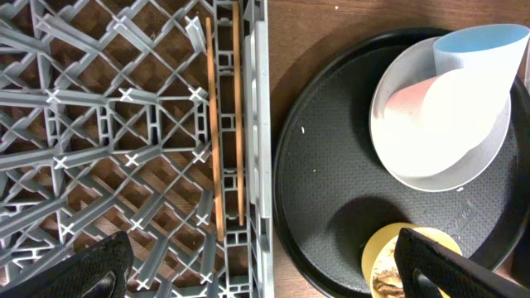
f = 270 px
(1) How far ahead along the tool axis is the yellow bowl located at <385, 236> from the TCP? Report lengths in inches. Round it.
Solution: 7 in
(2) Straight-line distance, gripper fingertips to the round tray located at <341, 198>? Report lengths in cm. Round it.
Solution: 27 cm
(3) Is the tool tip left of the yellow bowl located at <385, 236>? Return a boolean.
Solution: true
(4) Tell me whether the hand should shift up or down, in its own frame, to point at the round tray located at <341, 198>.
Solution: down
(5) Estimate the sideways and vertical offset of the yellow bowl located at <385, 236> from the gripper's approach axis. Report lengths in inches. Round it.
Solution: right by 6 in, then down by 7 in
